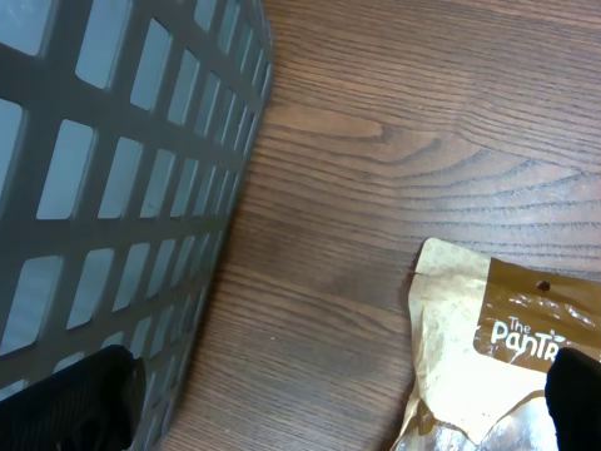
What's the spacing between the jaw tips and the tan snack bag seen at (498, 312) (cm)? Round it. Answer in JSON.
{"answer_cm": 18}
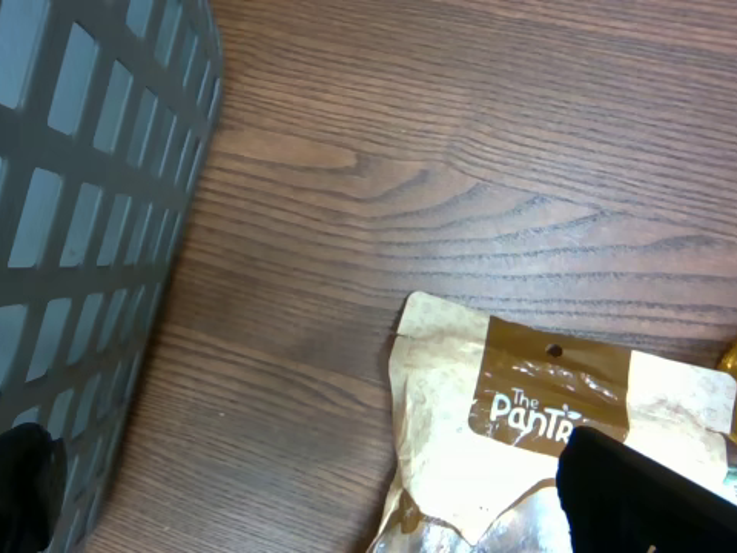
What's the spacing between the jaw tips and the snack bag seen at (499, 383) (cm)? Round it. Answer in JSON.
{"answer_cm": 18}
